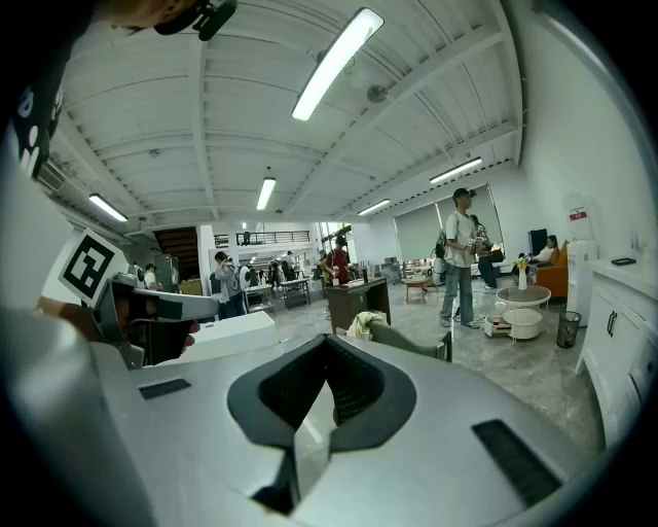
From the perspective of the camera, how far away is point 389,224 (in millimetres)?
4848

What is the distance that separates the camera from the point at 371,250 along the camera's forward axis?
520.0 cm

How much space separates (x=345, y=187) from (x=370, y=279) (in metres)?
2.483

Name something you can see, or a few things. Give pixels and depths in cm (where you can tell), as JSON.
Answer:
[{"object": "chair", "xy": [412, 341]}, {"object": "clothing", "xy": [361, 324], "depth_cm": 61.3}]

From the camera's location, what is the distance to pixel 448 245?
1510mm

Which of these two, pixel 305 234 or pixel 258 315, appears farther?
pixel 305 234

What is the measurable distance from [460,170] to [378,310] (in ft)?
10.319

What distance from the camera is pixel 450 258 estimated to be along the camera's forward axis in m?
1.541

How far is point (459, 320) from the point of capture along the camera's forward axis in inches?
67.21

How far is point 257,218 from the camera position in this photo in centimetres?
388.4

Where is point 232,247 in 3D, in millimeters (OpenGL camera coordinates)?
(-2578, 365, -3715)

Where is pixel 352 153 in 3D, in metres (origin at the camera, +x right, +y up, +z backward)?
(0.378, 1.855, -2.358)

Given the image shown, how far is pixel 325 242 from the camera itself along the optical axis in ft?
14.974

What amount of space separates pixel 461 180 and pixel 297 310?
18.648ft

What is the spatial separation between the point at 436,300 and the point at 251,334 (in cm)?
326.4

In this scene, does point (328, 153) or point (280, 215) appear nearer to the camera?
point (328, 153)

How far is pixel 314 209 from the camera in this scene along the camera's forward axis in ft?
14.974

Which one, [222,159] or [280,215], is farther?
[280,215]
